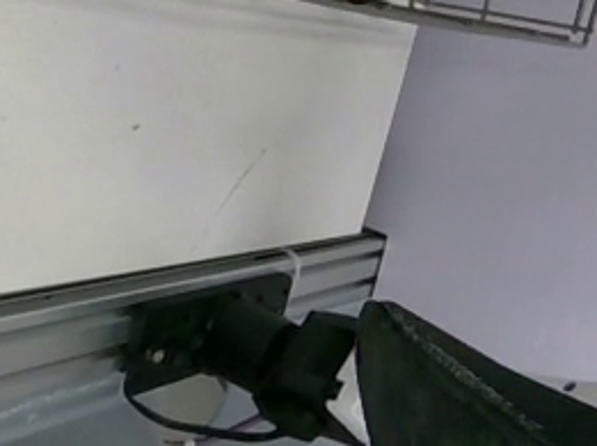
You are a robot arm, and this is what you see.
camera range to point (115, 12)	51 cm
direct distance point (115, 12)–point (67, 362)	23 cm
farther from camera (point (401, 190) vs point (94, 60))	point (401, 190)
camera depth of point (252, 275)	74 cm
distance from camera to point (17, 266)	51 cm
